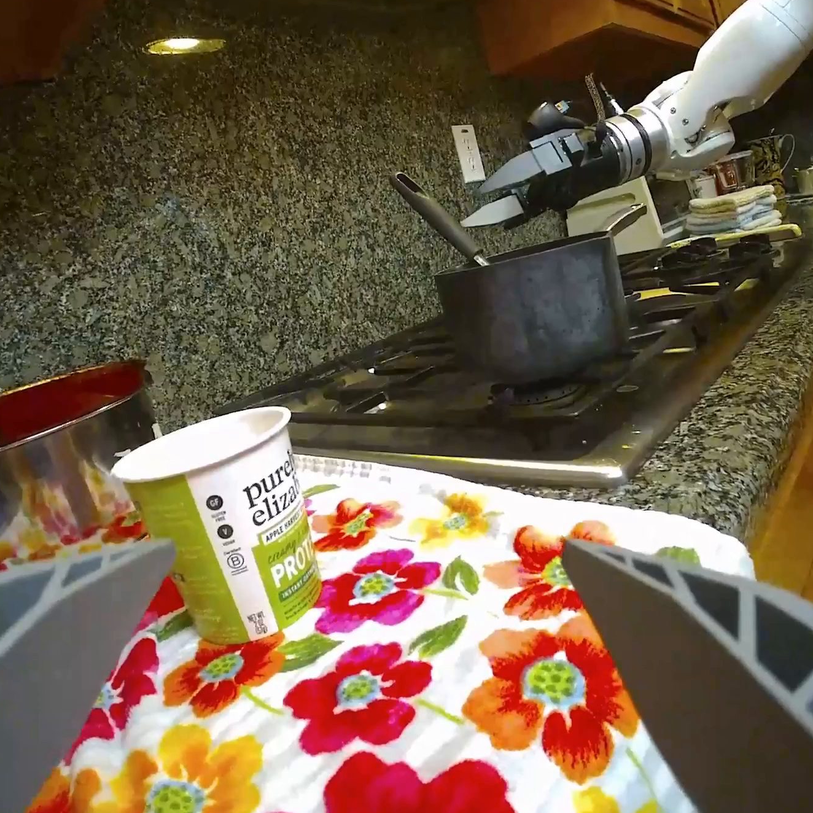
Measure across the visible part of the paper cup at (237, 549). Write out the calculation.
Physical size ≈ 11.6 cm
Opposite edges: (195, 424), (266, 636)
Size in the image = √((266 − 195)² + (636 − 424)²) = 224 px
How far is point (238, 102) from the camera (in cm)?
81.1
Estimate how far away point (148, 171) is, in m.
0.72
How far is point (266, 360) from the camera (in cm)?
83.7
